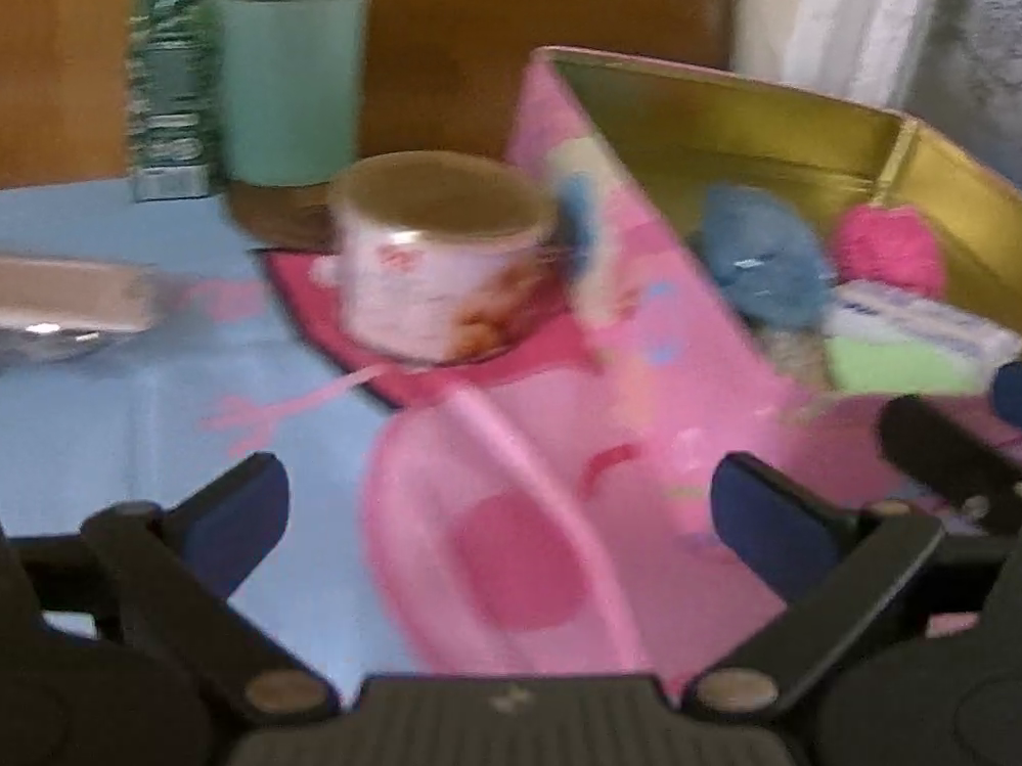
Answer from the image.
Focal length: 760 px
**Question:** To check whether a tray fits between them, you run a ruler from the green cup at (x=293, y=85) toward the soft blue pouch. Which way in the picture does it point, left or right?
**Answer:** Right

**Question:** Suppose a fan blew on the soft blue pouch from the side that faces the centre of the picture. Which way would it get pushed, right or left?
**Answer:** Right

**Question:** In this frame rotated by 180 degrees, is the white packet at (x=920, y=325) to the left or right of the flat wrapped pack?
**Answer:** Left

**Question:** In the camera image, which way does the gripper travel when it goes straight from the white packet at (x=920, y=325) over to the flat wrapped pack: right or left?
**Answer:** Left

